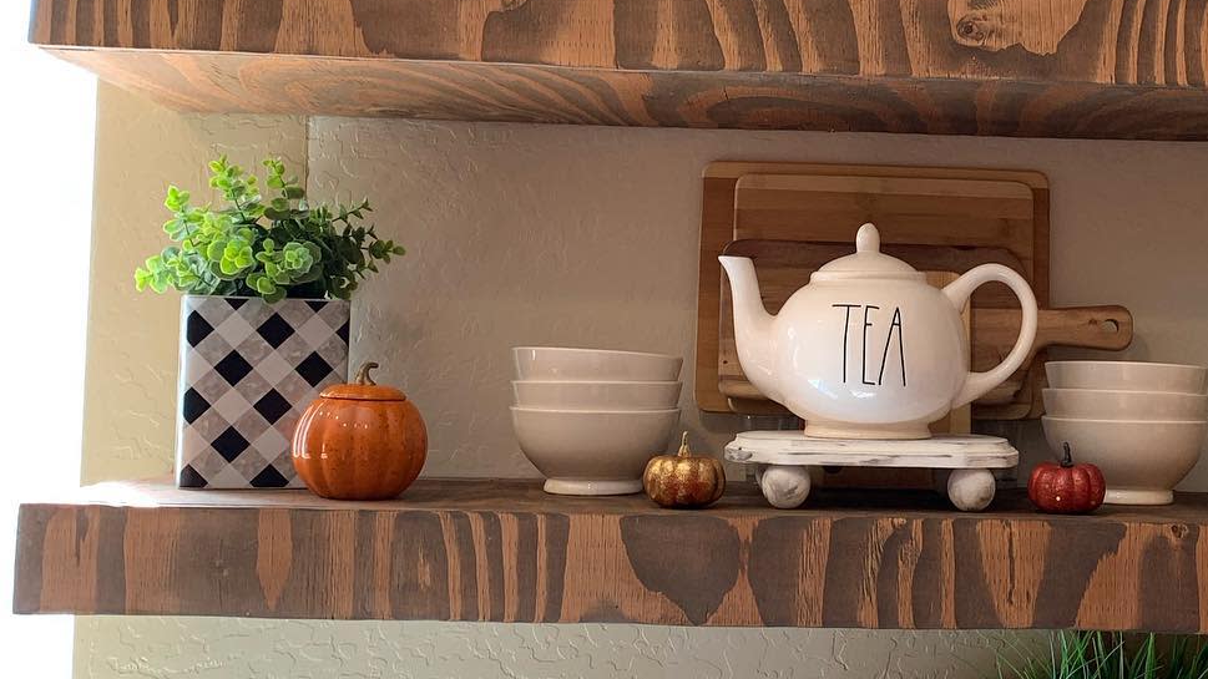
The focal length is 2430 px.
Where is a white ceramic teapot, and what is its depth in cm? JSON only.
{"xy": [869, 344], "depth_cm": 177.8}
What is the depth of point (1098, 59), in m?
1.735
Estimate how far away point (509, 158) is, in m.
2.010
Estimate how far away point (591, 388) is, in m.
1.804
